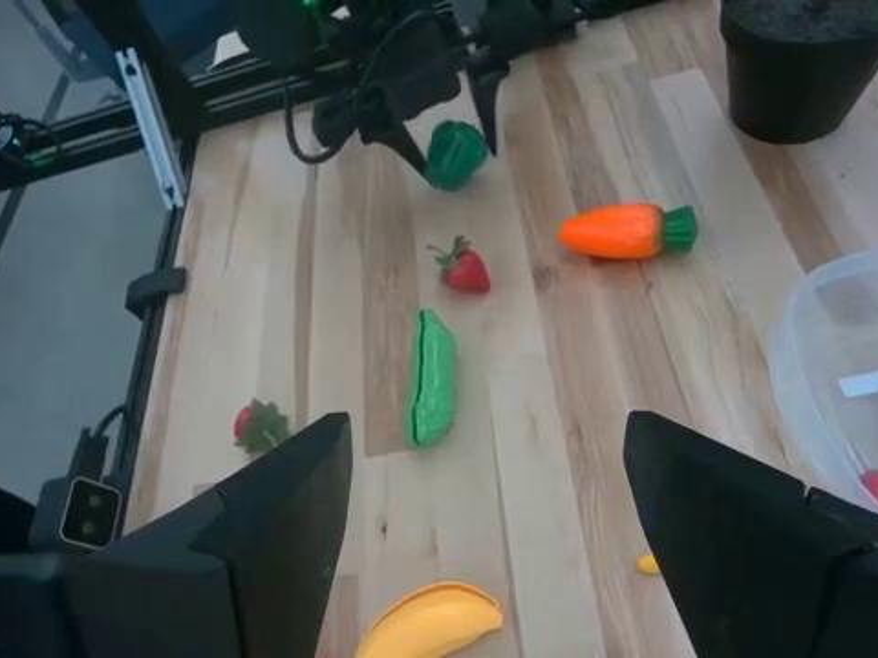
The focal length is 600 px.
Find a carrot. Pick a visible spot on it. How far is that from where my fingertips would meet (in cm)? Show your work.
Where the fingertips would meet: pixel (491, 434), depth ~ 10.9 cm
Carrot: pixel (617, 231), depth ~ 40.8 cm
Ahead = object depth - fingertip depth = 40.8 - 10.9 = 29.9 cm
Right of the fingertips ~ 11.6 cm
Down from the fingertips ~ -8.9 cm
Distance = sqrt(ahead**2 + right**2 + down**2) = sqrt(29.9**2 + 11.6**2 + (-8.9)**2) = 33.3 cm
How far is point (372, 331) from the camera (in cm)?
45.7
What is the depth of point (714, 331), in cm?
38.7
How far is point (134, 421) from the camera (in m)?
0.47
